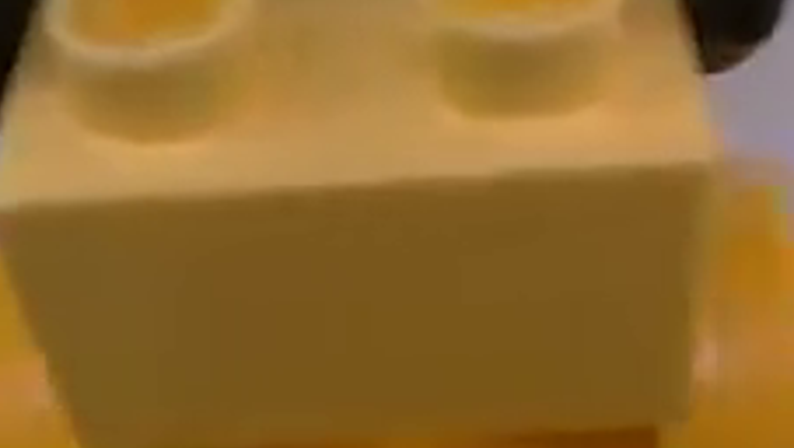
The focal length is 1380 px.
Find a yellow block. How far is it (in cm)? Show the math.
Position in the image: (355, 155)
Endpoints: (2, 123), (697, 79)
Apparent size = sqrt((697 - 2)**2 + (123 - 79)**2) = 696 px
Real size ~ 3.2 cm
Depth = focal length * real size / apparent size = 1380 * 3.2 / 696 = 6.3 cm
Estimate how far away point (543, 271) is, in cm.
6.4
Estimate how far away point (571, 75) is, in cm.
6.0
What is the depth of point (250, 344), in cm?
6.6
